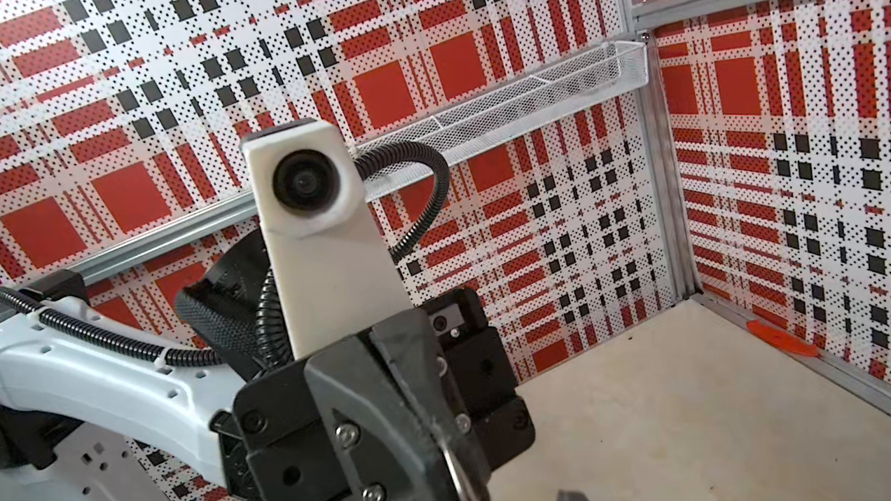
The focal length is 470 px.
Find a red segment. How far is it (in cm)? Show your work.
Position in the image: (38, 224)
Opposite edges: (21, 248), (67, 217)
Size in pixels = sqrt((67 - 21)**2 + (248 - 217)**2) = 55 px
Actual size ~ 6.9 cm
Depth = focal length * actual size / size in pixels = 470 * 6.9 / 55 = 59.0 cm
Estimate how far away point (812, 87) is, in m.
0.532
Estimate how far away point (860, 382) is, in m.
0.597
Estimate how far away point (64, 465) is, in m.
0.354
